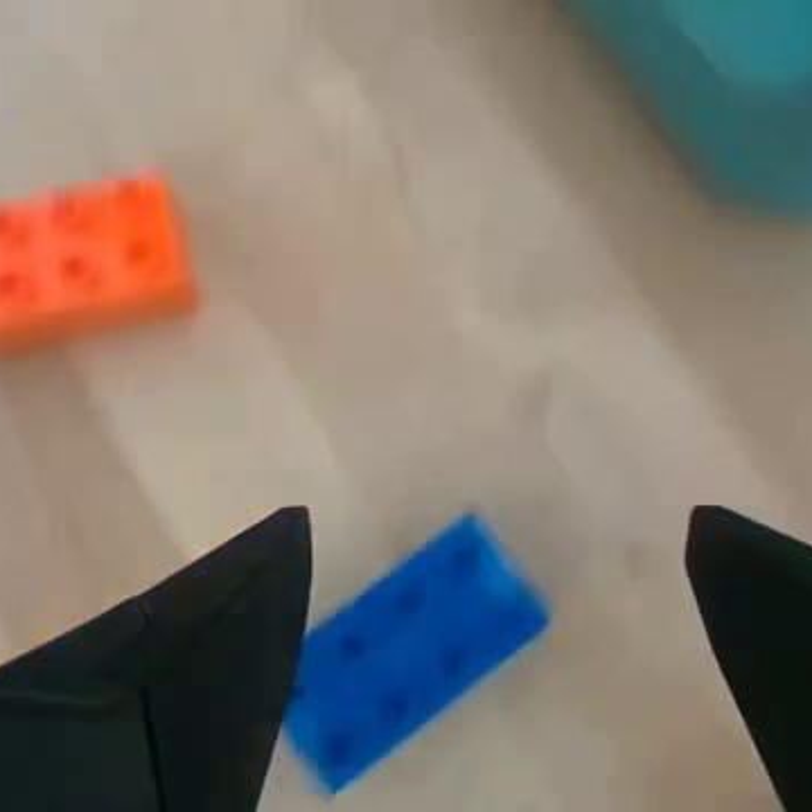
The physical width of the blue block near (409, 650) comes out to 0.032m.
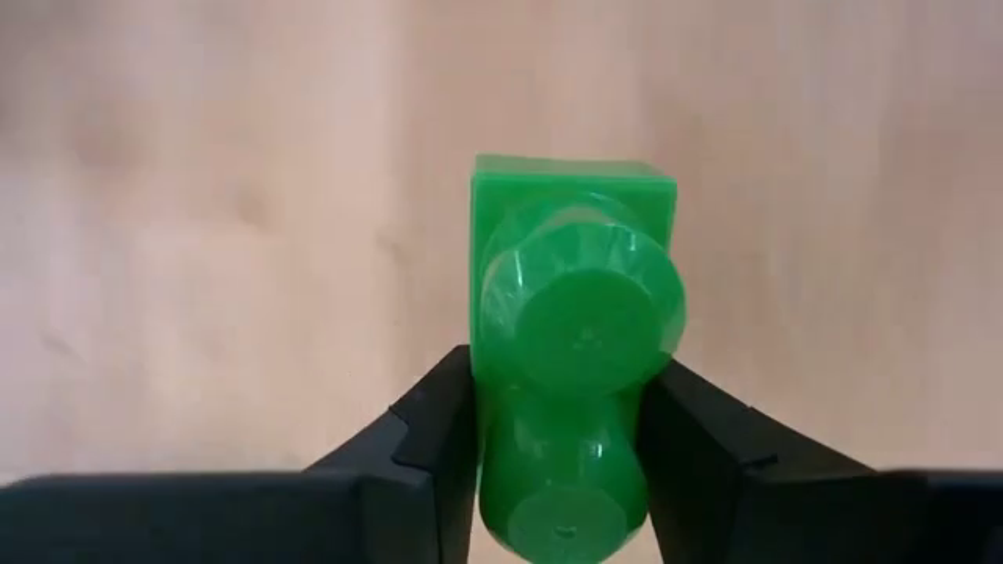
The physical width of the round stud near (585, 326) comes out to 0.030m.
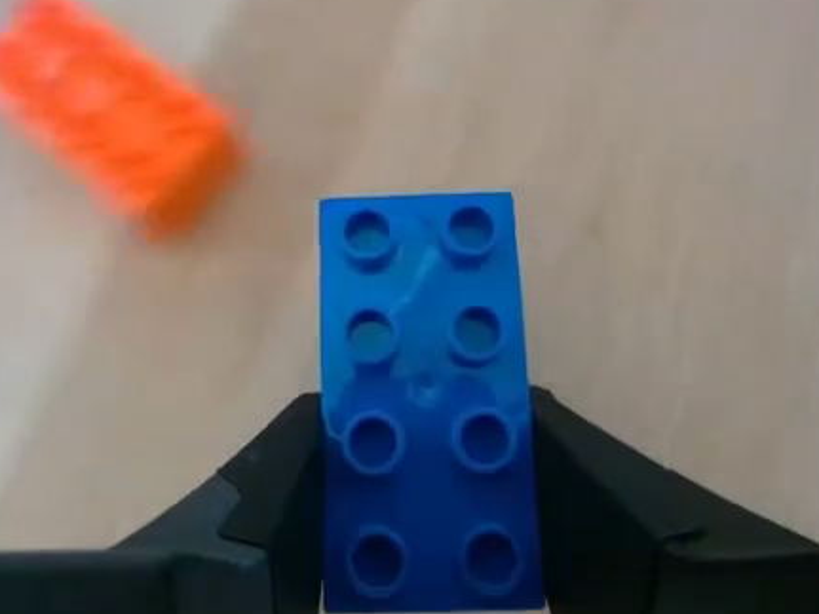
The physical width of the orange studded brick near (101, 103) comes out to 0.034m.
